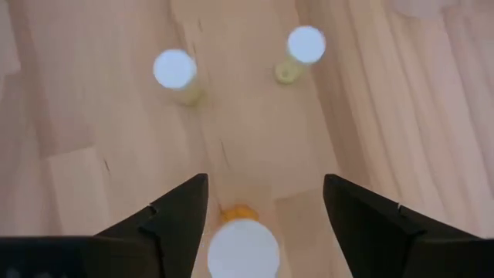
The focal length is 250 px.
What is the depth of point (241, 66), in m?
0.23
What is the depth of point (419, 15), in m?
0.24
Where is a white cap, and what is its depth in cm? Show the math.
Position in the image: (243, 247)
Edge pixels: (208, 248), (278, 248)
Apparent span = 278 - 208 = 70 px
Actual span: about 4.1 cm
Depth = focal length * actual span / apparent span = 250 * 4.1 / 70 = 14.6 cm
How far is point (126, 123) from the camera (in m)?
0.21
